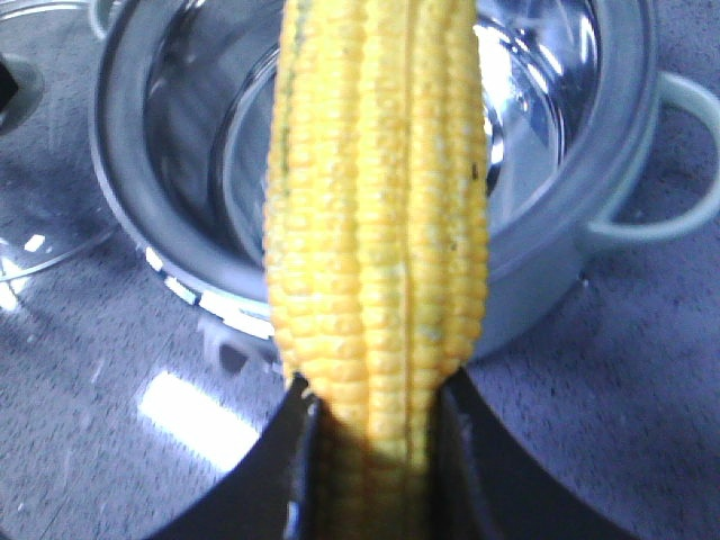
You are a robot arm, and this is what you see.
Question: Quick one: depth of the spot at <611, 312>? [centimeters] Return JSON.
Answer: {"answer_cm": 30.4}

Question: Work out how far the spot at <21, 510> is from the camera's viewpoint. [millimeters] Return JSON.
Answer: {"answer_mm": 326}

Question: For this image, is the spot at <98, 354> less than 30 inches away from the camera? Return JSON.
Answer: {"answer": true}

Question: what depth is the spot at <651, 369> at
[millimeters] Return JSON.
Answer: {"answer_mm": 290}

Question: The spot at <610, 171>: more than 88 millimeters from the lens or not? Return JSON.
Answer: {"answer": true}

